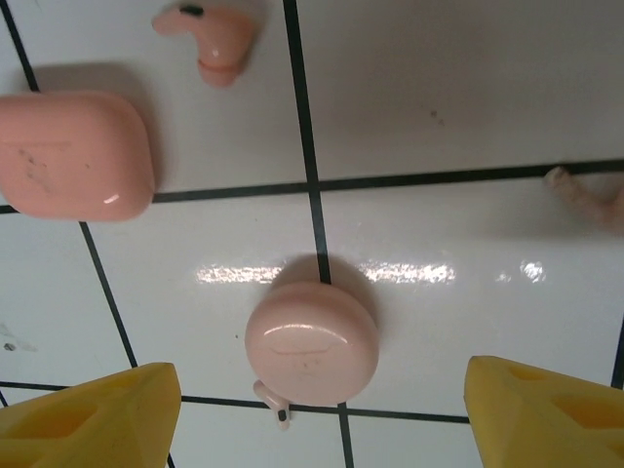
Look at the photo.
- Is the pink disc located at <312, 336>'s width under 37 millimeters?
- No
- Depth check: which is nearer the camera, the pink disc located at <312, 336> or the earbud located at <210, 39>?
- The earbud is closer to the camera.
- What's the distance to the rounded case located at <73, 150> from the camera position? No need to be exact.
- Estimated at 0.12 meters.
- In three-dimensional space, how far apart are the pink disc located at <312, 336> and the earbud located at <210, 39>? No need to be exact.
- 0.10 meters or so.
